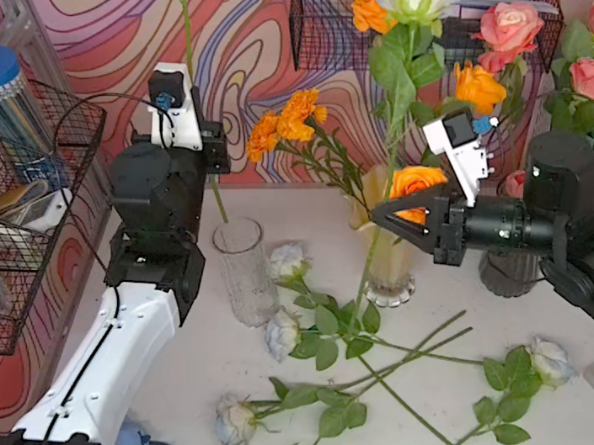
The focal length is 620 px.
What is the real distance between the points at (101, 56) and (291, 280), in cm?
49.7
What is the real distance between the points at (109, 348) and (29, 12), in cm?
69.4
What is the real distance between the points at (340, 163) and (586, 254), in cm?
43.2
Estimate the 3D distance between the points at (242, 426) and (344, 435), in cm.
14.5
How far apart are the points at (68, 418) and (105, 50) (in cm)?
76.3
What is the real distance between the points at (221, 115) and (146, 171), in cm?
59.6
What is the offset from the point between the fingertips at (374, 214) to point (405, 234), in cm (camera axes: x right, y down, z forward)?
3.3, 2.1, -1.5
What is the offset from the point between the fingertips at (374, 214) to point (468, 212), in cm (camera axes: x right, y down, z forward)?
9.3, 0.0, -5.0
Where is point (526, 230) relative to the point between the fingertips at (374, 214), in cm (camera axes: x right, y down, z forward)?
14.7, 1.9, -6.3
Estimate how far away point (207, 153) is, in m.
0.69
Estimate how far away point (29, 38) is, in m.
0.95
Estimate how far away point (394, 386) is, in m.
0.95
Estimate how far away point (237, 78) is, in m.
1.08
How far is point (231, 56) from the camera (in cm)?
105.4
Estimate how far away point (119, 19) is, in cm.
99.5
